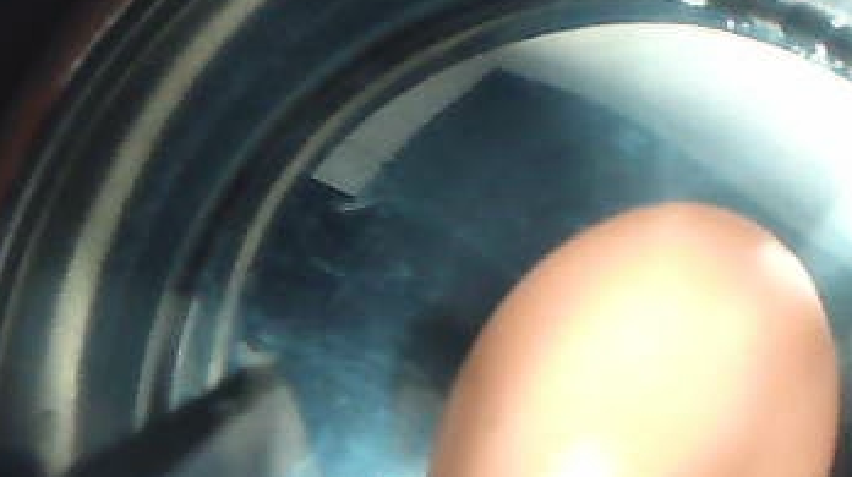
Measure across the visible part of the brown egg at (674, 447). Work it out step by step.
Physical span: about 4.6 cm
Edge pixels: (430, 464), (838, 437)
Apparent span = sqrt((838 - 430)^2 + (464 - 437)^2) = 409 px
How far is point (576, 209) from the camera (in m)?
0.166
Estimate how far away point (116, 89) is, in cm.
14.5
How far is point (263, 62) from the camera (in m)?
0.156
